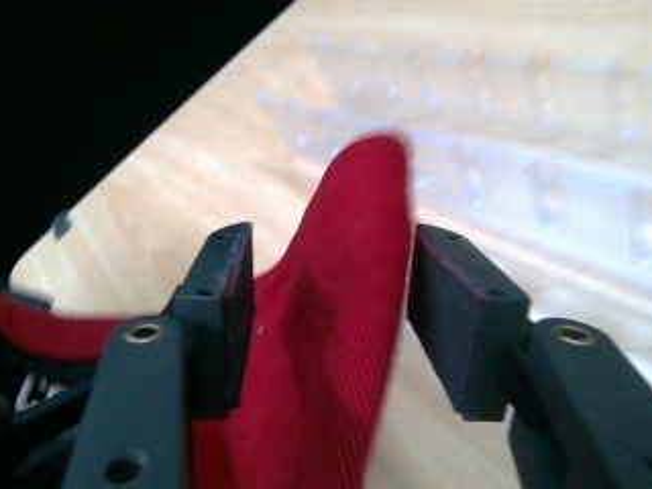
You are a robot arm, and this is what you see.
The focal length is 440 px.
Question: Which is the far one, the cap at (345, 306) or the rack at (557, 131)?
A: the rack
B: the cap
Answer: A

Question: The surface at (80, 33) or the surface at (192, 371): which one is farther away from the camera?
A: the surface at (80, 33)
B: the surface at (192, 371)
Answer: A

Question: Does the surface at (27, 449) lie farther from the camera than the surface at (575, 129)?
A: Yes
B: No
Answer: B

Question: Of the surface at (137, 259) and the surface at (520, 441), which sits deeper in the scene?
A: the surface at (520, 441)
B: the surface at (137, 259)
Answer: B

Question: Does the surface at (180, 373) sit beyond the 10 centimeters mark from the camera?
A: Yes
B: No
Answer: B

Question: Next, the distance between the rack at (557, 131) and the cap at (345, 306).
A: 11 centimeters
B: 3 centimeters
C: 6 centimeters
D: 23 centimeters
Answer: D

